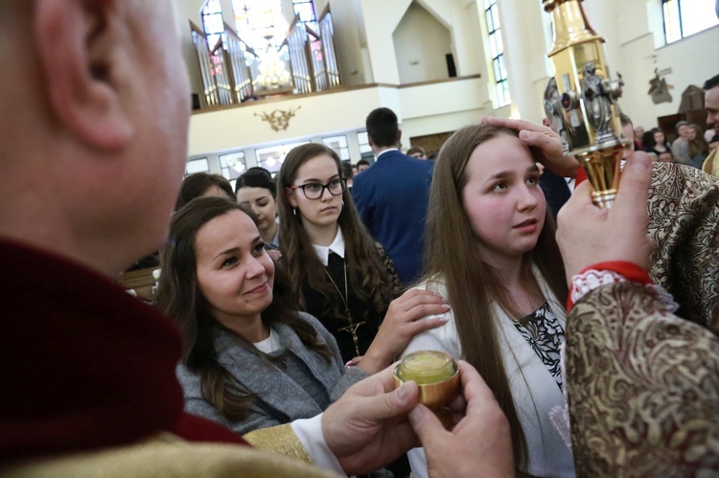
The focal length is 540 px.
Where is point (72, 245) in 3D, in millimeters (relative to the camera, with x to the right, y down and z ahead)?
(-268, 6, 506)

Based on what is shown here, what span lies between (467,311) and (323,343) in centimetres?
68

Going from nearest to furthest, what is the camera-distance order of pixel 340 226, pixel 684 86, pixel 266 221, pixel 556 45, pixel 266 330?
pixel 556 45 < pixel 266 330 < pixel 340 226 < pixel 266 221 < pixel 684 86

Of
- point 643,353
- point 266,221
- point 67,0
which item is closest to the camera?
point 67,0

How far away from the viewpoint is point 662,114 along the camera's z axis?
10.2 meters

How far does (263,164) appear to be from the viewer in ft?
50.9

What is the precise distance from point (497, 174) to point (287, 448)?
105cm

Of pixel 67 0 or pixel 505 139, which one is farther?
pixel 505 139

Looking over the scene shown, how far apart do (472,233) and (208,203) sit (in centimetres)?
97

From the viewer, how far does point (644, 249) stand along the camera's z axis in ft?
2.85

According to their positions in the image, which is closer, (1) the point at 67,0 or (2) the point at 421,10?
(1) the point at 67,0

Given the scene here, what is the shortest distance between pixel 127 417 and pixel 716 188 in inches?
64.0

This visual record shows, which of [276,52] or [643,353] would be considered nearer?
[643,353]

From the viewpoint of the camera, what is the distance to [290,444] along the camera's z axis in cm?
121

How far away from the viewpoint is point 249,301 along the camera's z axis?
1.89 metres

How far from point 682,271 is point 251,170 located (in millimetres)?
3326

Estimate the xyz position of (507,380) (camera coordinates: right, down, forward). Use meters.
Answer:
(0.42, 0.40, 1.53)

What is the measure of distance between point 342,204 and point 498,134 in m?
1.32

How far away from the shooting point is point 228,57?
17172 mm

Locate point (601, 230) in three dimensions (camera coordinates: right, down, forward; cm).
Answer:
(40, -1, 90)

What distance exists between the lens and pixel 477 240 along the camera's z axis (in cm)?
184

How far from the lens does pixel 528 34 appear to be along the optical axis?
44.2 ft

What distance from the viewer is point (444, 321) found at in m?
1.66
